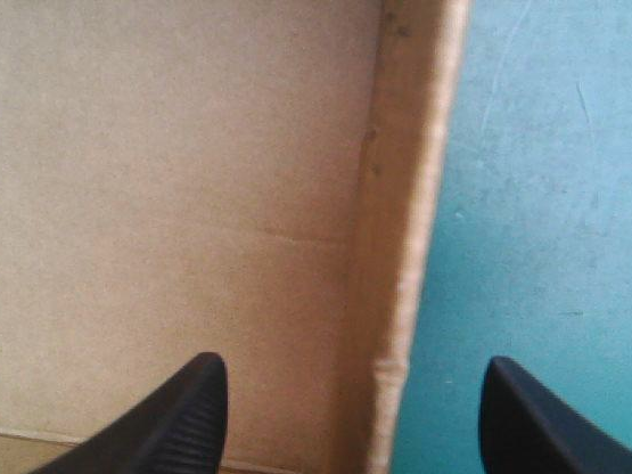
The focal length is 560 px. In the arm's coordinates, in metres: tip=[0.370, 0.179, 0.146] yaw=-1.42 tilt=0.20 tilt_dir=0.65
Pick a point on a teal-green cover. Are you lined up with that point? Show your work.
Teal-green cover: pixel (569, 267)
Going straight down, the gripper lands at: (368, 313)
Error right in the image ≈ 0.061 m
Error up in the image ≈ 0.017 m
Image right, in the arm's axes = (cos(yaw), sin(yaw)) = (cos(-1.42), sin(-1.42)) = (0.150, -0.989)
Image up, in the arm's axes = (-sin(yaw), cos(yaw)) = (0.989, 0.150)
Move = error right · image right + error up · image up = 0.061 · (0.150, -0.989) + 0.017 · (0.989, 0.150) = (0.026, -0.058) m
New position = tip + move = (0.370, 0.179) + (0.026, -0.058) = (0.396, 0.121) m
Distance to move = √(0.026² + (-0.058)²) = 0.064 m
Lined up (within 0.02 m)? 0.064 ≥ 0.02, so no
